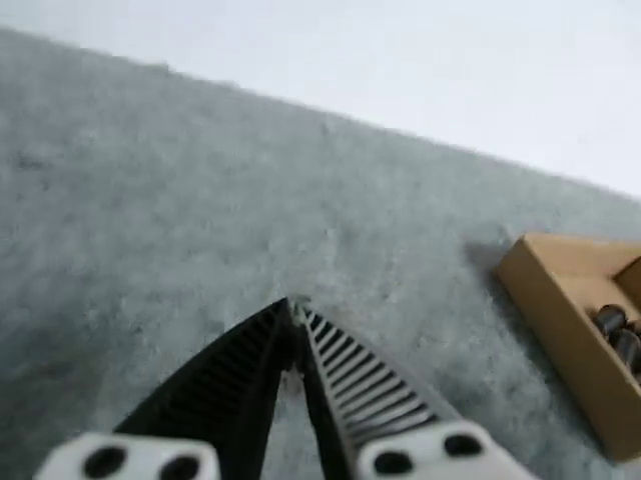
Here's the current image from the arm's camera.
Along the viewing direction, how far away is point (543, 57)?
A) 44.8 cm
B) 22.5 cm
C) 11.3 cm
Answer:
A
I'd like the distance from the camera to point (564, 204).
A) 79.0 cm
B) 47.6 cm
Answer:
B
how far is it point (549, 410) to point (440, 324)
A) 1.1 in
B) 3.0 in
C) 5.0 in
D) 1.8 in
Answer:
B
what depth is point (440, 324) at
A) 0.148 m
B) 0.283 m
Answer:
B
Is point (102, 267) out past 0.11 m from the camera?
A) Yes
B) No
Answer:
A
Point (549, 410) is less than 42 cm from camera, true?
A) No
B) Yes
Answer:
B
